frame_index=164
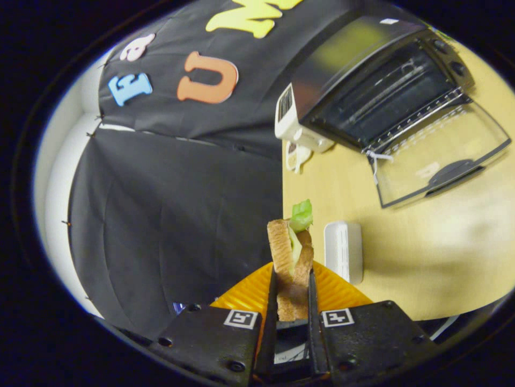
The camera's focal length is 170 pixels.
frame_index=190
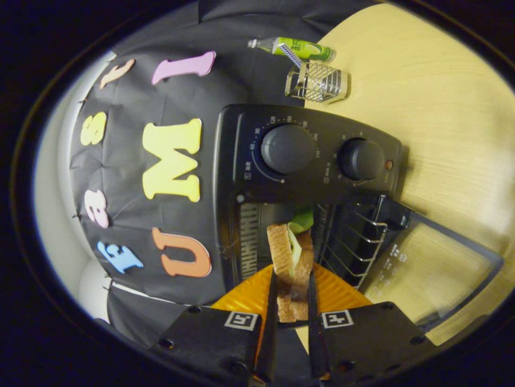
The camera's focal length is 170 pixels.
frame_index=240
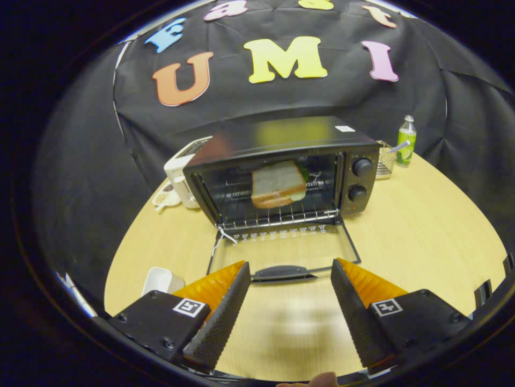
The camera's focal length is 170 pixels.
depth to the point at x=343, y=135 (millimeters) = 250
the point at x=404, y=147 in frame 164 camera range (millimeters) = 220
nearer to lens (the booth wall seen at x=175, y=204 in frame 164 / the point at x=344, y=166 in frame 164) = point at x=344, y=166 in frame 164
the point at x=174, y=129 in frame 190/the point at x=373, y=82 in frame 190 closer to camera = point at x=373, y=82 in frame 190
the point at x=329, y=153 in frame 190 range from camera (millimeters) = 112
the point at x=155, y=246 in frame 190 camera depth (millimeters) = 671
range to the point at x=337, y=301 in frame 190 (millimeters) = 67
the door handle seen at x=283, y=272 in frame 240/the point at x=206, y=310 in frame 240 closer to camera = point at x=206, y=310 in frame 240
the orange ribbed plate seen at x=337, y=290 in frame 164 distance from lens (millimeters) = 81
